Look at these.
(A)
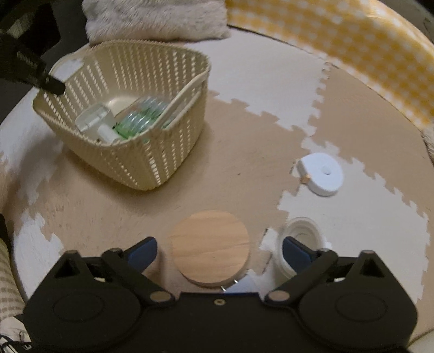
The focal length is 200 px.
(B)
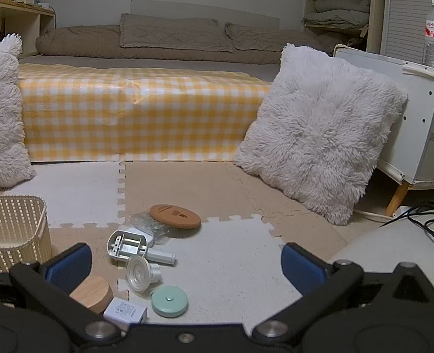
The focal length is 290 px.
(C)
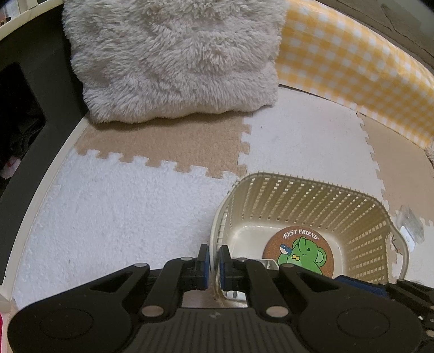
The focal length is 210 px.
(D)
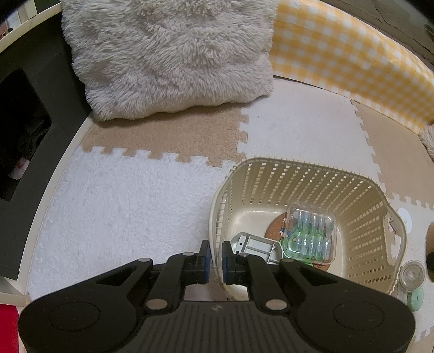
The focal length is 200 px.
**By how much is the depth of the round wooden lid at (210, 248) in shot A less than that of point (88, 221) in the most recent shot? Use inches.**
4.2

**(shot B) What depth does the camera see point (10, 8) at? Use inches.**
36.6

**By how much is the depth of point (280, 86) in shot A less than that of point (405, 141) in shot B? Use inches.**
11.0

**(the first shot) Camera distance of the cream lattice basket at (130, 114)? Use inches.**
8.5

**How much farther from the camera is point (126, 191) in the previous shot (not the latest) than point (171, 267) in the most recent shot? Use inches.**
7.3

